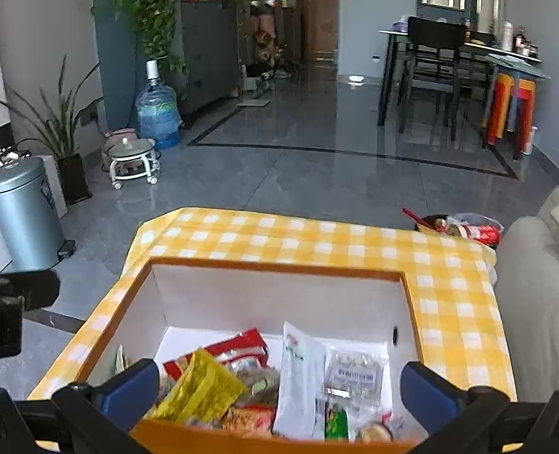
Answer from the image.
(1) How far back from the lens is the grey pedal bin at pixel <24, 216>? Reply in plain English.
Solution: The range from the camera to the grey pedal bin at pixel <24, 216> is 1.20m.
(2) need distance the orange-rimmed white box at pixel <287, 296> to the yellow checked tablecloth at pixel <455, 285>
Reply in plain English.
Solution: Straight-line distance, the orange-rimmed white box at pixel <287, 296> to the yellow checked tablecloth at pixel <455, 285>: 0.29m.
(3) What's the depth to the yellow checked tablecloth at pixel <455, 285>? Reply in plain English.
Solution: The z-distance from the camera to the yellow checked tablecloth at pixel <455, 285> is 0.57m.
(4) Are the camera and the orange-rimmed white box at pixel <287, 296> separated by more than 0.2m? Answer yes or no.
Solution: Yes
(5) Is the gap between the camera and the white pouch at pixel <301, 379> smaller than 0.5m? Answer yes or no.
Solution: Yes
(6) If I'm looking through this camera, how far away is the spot at pixel <226, 73>? Reply in plain English.
Solution: Along the camera's viewing axis, the spot at pixel <226, 73> is 3.39m out.
(7) Measure the white pouch at pixel <301, 379> to the spot at pixel <551, 275>, straight line. Reply in plain English.
Solution: Measured point to point, the white pouch at pixel <301, 379> and the spot at pixel <551, 275> are 0.58m apart.
